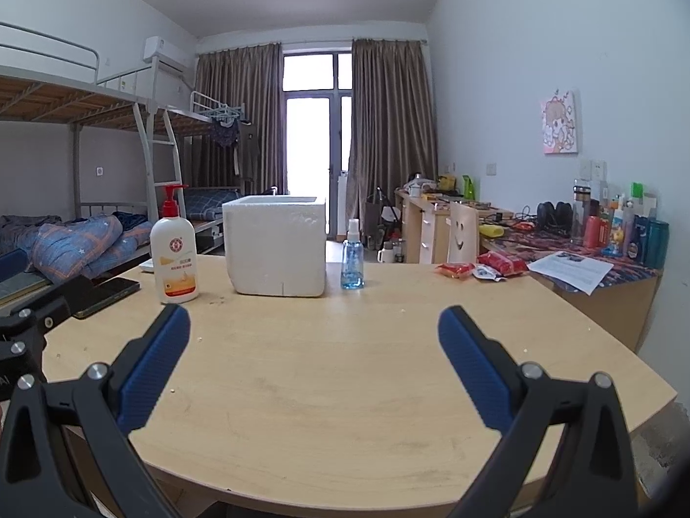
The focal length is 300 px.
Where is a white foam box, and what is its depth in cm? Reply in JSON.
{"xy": [273, 237], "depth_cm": 48.7}
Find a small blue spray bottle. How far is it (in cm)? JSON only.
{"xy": [352, 270], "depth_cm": 53.9}
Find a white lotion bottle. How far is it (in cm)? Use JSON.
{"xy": [172, 237], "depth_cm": 43.9}
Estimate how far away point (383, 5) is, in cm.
299.2
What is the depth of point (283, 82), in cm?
382.8
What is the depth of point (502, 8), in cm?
130.9
